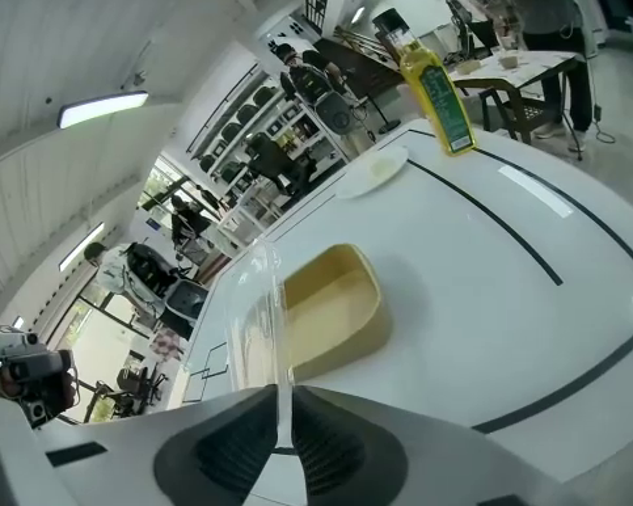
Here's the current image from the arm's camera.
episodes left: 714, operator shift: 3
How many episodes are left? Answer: 714 episodes
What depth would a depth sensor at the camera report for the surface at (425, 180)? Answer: 0.9 feet.
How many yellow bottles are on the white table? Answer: Just one
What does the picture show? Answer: A gripper is holding the clear lid of an open tan container on a white table, with a plate and a yellow bottle further back and people in the room behind.
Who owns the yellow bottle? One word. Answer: Unknown
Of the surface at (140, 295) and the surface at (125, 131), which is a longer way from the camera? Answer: The surface at (125, 131).
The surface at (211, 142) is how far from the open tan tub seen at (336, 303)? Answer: 12.6 feet.
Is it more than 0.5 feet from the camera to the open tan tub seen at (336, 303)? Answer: Yes.
